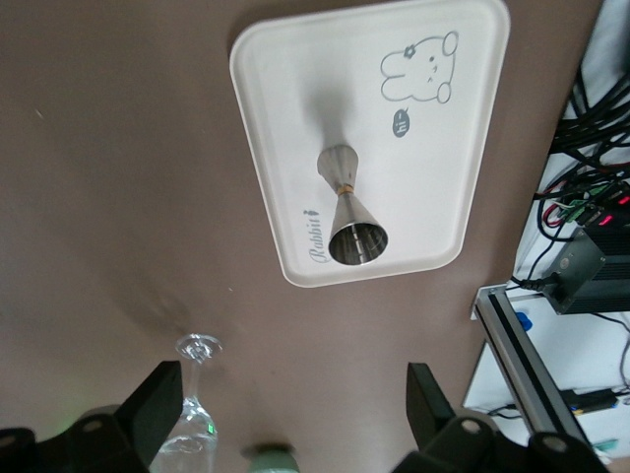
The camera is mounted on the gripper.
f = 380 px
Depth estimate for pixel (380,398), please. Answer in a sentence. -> That's 31 inches.
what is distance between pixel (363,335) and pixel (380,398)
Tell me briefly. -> About 10 inches apart.
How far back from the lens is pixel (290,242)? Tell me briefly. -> Maybe 18 inches.
